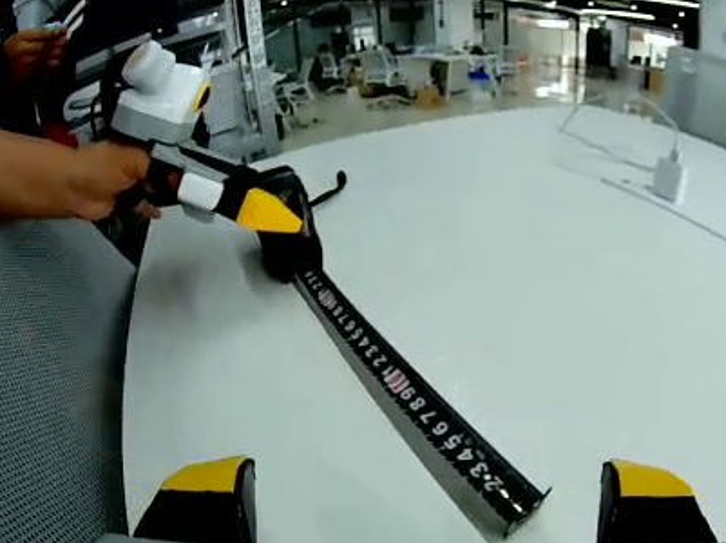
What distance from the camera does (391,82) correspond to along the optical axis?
4333mm

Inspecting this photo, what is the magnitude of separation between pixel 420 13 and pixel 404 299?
19.644 feet

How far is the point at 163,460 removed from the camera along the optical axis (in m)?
0.185

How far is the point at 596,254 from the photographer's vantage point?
29.3 cm

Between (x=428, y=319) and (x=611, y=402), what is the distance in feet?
0.430

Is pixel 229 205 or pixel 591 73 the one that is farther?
pixel 591 73

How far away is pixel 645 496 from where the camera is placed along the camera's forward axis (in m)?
0.063

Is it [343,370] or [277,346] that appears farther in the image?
[277,346]

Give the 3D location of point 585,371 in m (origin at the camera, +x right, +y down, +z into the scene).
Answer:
(0.131, 0.061, 0.196)

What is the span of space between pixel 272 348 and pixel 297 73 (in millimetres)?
5340

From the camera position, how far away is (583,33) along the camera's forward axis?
396.1 centimetres

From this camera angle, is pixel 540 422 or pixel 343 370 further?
pixel 343 370

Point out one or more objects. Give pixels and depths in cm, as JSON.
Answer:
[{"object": "blade", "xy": [415, 409], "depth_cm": 19.0}]

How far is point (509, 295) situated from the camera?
265 mm

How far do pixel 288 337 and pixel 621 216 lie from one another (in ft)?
1.173

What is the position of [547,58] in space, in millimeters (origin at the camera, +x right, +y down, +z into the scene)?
(2430, -2998, 4282)

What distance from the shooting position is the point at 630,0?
11.147 feet

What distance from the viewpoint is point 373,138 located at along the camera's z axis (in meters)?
0.662
